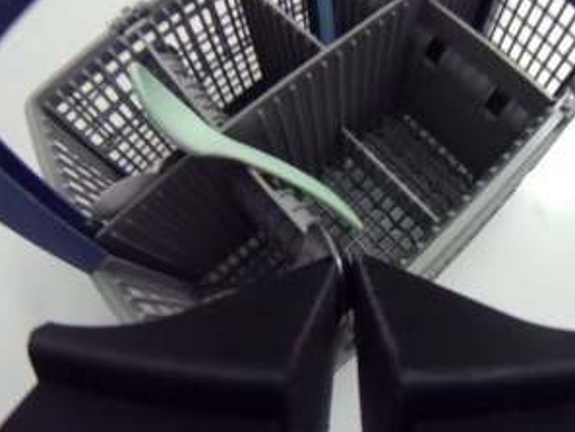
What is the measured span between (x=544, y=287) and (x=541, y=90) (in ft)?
0.437

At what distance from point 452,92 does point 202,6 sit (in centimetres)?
12.1

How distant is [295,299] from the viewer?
7.4 cm

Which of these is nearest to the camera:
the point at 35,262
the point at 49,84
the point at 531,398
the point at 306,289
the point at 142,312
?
the point at 531,398

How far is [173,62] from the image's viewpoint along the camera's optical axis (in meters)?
0.174

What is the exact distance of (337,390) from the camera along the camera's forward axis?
0.222 metres

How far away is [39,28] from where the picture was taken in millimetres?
328

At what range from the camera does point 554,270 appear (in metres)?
0.222

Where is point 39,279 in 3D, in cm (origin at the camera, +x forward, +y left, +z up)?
(26.2, 16.8, -4.8)

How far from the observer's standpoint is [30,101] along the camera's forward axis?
155 millimetres

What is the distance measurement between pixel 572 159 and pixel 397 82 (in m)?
0.135

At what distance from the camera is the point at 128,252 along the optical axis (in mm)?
152

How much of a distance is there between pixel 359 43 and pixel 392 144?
91 millimetres

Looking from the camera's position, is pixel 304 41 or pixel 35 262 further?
pixel 35 262

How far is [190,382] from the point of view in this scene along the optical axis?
1.65 inches

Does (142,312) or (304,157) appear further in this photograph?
(304,157)

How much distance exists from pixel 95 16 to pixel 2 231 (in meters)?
0.190

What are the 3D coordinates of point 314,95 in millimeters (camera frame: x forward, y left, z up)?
(161, -10, 45)

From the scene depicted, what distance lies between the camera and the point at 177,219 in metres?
0.161

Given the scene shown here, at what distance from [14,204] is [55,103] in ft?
0.323

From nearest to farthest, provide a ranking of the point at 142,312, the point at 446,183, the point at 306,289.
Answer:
the point at 306,289, the point at 142,312, the point at 446,183

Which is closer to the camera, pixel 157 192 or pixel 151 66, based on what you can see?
pixel 157 192

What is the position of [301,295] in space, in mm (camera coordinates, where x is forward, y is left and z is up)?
(76, -2, -14)
